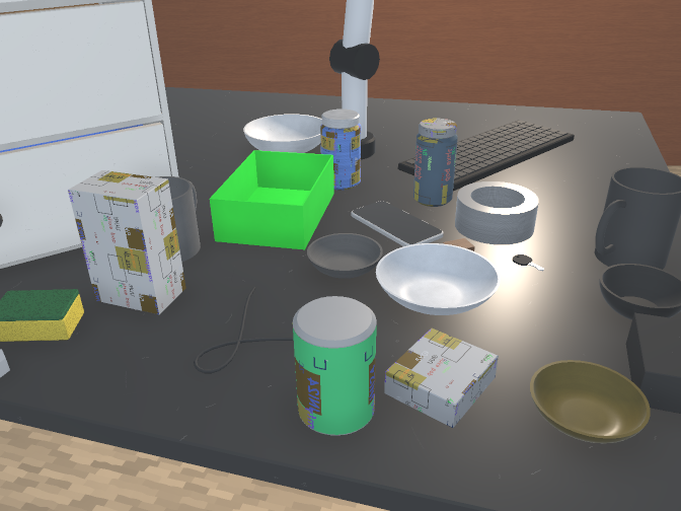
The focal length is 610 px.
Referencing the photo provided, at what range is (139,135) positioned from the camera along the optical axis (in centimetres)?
84.8

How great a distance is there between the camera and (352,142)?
100.2cm

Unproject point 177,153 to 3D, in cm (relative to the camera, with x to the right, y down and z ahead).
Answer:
(-32.4, -20.3, 121.0)

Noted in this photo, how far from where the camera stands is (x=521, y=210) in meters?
0.860

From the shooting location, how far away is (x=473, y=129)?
1305 millimetres

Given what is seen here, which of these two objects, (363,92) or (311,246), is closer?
(311,246)

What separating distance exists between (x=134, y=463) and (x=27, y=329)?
1030mm

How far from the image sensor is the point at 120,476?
1550 mm

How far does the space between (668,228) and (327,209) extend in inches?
18.66

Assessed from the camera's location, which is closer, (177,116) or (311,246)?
(311,246)

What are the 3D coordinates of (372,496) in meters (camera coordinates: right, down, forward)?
(0.027, 0.206, 0.527)

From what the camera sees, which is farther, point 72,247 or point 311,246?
point 72,247

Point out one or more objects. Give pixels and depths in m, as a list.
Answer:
- phone (396, 224): 0.914 m
- box (129, 239): 0.690 m
- bowl (438, 278): 0.792 m

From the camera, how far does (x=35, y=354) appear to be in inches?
26.43

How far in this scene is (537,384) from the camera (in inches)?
23.56

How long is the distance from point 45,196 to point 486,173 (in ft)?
2.315

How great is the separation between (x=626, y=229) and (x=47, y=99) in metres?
0.748

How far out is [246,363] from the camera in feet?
2.152
